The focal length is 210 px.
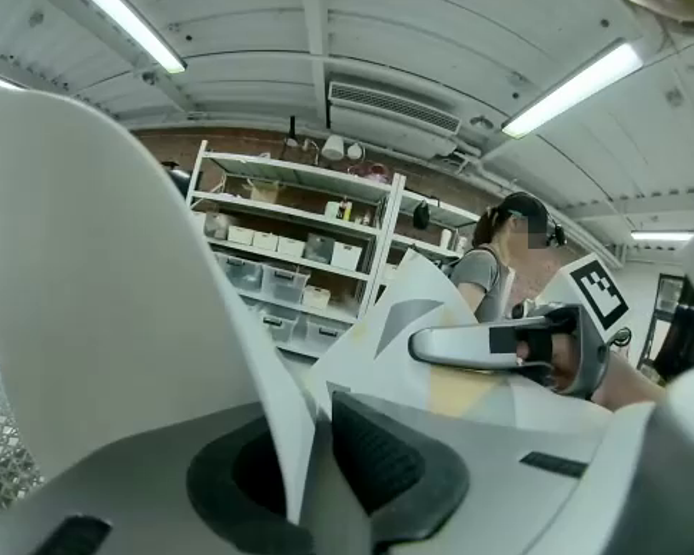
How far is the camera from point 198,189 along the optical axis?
1.908m

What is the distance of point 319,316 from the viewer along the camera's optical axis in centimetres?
204.3

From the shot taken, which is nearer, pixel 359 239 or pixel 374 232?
pixel 374 232

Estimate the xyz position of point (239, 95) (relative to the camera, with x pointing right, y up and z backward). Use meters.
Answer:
(-1.287, 2.360, -2.094)

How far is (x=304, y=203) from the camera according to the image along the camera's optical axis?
247.9 cm

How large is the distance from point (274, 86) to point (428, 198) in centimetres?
212.1

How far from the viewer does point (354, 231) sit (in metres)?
2.338

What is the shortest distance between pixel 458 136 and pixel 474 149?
24.6 centimetres

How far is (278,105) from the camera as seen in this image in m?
2.300

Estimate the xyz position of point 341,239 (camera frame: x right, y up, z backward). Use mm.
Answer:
(-64, 448, -2538)

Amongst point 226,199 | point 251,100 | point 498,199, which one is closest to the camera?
point 226,199

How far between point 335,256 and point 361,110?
1.530 meters

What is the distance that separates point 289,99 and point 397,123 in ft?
4.435

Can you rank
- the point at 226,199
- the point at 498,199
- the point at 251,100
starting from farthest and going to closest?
1. the point at 498,199
2. the point at 251,100
3. the point at 226,199

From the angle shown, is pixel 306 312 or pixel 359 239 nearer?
pixel 306 312

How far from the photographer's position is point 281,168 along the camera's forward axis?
1937mm

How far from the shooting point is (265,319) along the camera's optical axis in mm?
1844

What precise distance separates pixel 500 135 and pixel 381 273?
2.014 m

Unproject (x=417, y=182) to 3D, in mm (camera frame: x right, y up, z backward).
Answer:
(899, 1200, -2609)

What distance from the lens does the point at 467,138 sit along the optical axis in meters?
2.216

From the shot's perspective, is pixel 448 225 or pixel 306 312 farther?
pixel 448 225

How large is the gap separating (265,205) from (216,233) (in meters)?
0.545

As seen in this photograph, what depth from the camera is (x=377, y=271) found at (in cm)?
200.4
